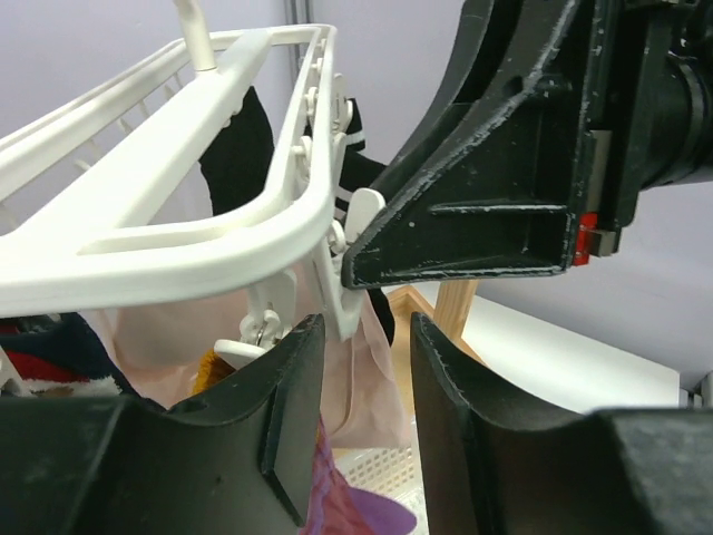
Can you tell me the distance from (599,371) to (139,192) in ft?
2.31

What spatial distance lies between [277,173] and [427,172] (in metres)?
0.05

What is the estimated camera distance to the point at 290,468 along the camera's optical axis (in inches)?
3.36

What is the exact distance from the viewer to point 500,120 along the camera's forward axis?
139mm

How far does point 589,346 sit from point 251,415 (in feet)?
2.45

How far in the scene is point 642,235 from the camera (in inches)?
23.22

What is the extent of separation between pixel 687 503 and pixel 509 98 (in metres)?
0.13

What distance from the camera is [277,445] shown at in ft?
0.24

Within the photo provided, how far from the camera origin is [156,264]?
0.316ft

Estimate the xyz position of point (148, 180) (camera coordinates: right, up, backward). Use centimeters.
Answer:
(-7.0, 2.9, -14.2)

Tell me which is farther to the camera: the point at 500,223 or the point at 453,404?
the point at 500,223

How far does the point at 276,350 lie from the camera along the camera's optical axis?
0.11m

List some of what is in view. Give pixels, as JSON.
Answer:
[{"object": "sock", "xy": [334, 496]}, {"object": "hanger", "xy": [201, 240]}]

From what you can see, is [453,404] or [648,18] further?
[648,18]

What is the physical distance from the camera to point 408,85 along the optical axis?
65.1 centimetres

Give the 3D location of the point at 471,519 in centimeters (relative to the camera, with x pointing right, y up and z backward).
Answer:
(1.7, -3.9, -6.7)

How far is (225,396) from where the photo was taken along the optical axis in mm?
78

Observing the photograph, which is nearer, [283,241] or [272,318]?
[283,241]
